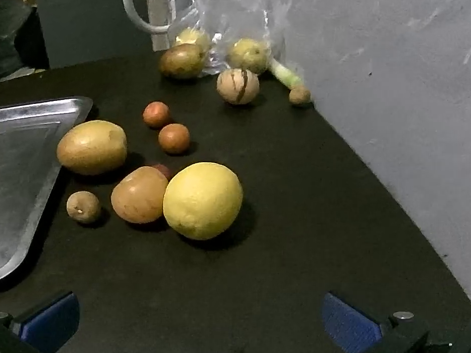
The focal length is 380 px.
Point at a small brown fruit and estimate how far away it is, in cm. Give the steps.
Pixel: (84, 206)
Endpoints: (84, 191), (84, 224)
Apparent span = 224 - 191 = 33 px
True span: about 2.8 cm
Depth = focal length * true span / apparent span = 380 * 2.8 / 33 = 32.2 cm
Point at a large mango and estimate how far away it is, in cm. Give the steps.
Pixel: (91, 147)
Endpoints: (86, 121), (98, 175)
Apparent span = sqrt((98 - 86)^2 + (175 - 121)^2) = 55 px
True span: about 5.2 cm
Depth = focal length * true span / apparent span = 380 * 5.2 / 55 = 35.9 cm
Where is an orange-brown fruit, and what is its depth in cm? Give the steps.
Pixel: (140, 195)
Endpoints: (133, 224), (145, 165)
Apparent span = sqrt((145 - 133)^2 + (224 - 165)^2) = 60 px
True span: about 4.8 cm
Depth = focal length * true span / apparent span = 380 * 4.8 / 60 = 30.4 cm
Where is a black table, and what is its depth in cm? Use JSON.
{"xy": [297, 259], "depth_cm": 27.5}
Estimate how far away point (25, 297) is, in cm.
25.7
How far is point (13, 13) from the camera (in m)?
1.508
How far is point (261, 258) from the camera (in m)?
0.278
